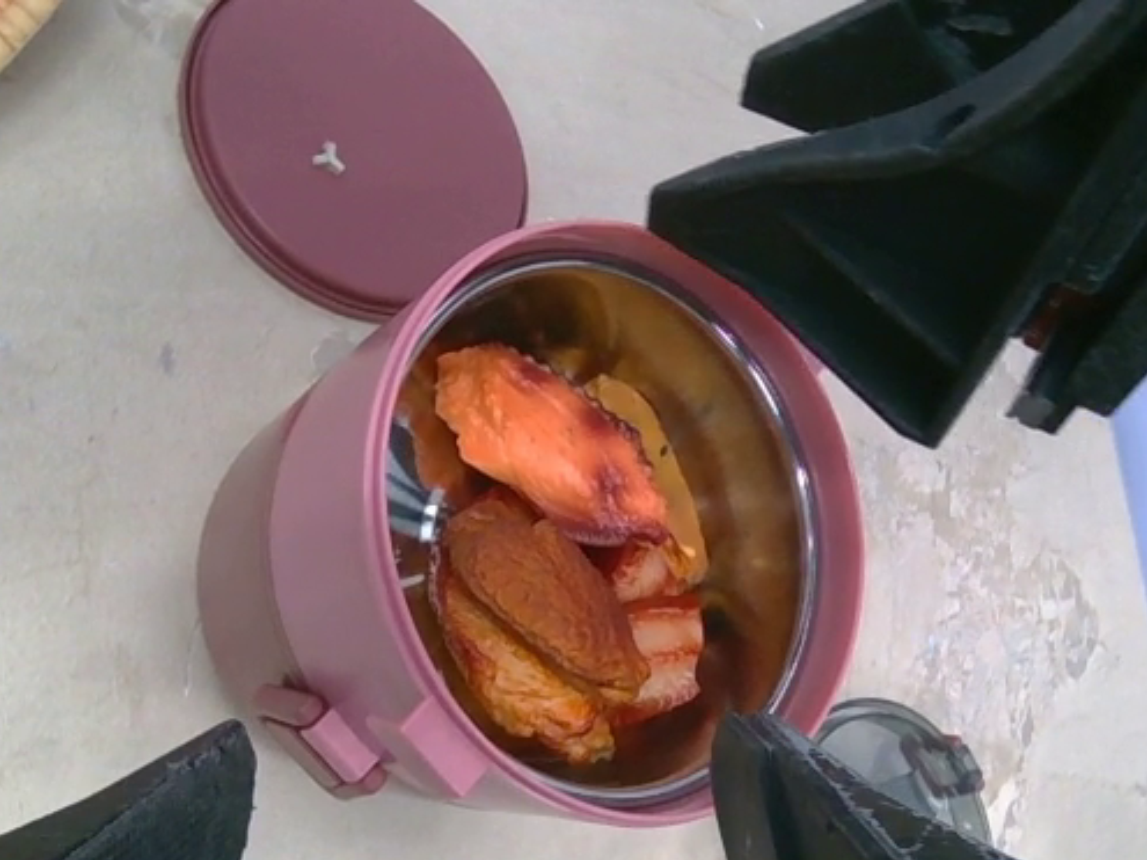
(1) Which half of the picture (left or right) would you mask so that the dark-red disc lid disappears?
Solution: left
(2) If the dark-red disc lid were nudged toward the picture's centre line, which way would it travel, right or left?
Solution: right
